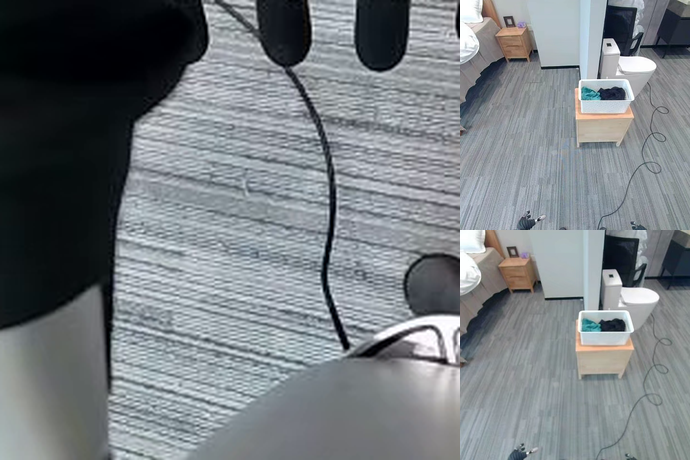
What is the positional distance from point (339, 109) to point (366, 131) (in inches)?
1.19

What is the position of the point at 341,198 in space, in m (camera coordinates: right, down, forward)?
(0.096, -0.027, 0.587)

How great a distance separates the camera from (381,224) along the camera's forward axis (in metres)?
0.575

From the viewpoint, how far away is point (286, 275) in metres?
0.598

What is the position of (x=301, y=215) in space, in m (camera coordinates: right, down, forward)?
(0.062, -0.012, 0.595)

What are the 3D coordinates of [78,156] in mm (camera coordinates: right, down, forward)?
(-12, -6, 60)

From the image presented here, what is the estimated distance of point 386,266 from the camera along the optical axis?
0.575 meters

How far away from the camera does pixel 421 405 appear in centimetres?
11.1

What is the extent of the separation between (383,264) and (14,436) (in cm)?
52.8

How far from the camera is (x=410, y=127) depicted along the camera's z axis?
22.34 inches

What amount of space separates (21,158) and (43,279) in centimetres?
1.3

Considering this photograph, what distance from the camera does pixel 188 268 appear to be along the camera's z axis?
62.8 cm

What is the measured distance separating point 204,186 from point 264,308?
120 mm

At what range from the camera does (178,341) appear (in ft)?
2.077

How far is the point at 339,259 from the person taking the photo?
1.927ft

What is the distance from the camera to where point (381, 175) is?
57.5cm
